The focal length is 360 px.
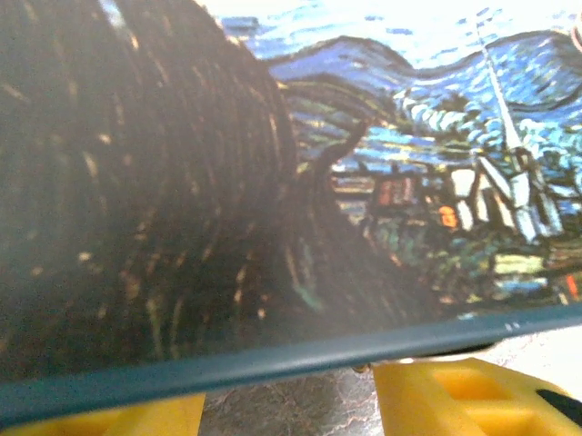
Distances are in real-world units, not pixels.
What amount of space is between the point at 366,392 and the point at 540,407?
60 millimetres

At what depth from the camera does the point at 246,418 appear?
0.322ft

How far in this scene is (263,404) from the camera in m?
0.100

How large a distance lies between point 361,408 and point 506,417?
0.058 meters

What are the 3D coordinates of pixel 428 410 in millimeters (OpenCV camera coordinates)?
(24, 33, 60)

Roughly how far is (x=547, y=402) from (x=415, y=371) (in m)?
0.021

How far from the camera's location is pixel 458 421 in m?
0.055

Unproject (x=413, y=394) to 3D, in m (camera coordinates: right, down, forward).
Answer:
(0.024, 0.033, 0.067)

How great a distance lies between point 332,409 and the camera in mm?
106

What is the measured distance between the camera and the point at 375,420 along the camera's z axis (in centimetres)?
10.9

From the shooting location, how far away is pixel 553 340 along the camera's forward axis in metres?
0.141

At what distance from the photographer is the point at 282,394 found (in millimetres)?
103

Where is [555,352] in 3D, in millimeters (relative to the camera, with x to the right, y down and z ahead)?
(105, 53, 139)

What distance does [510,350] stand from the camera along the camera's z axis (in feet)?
0.435

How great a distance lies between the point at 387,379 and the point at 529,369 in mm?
87

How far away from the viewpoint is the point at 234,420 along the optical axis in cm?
9.7

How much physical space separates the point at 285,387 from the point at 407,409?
0.043 metres
